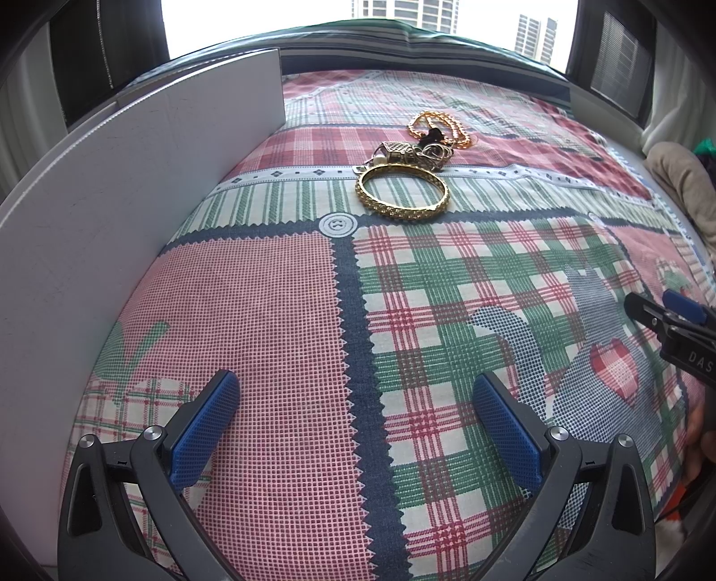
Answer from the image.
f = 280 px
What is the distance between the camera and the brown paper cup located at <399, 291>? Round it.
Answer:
I can't tell, because I don't see any brown paper cup.
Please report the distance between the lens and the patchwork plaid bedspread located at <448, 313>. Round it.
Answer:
0.13 meters
